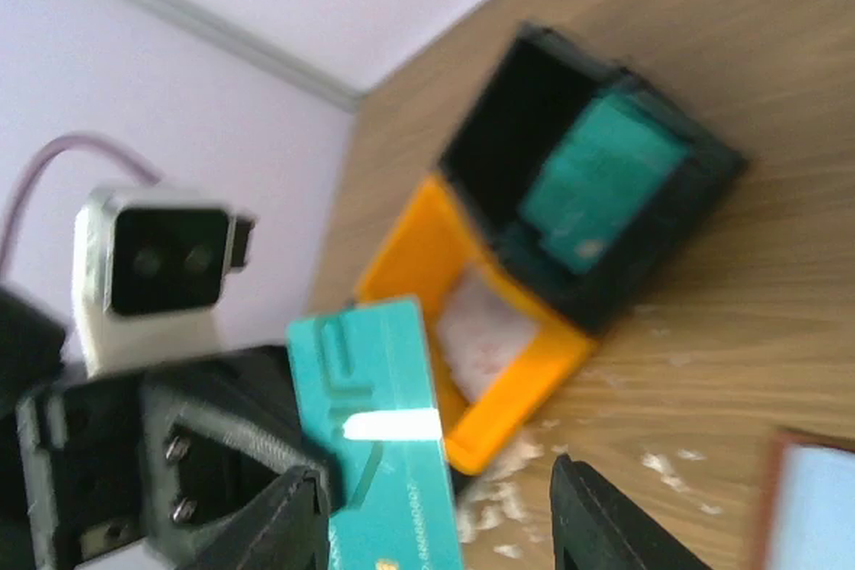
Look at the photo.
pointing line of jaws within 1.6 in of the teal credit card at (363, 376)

Yes.

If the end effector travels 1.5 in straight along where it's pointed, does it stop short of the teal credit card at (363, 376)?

Yes.

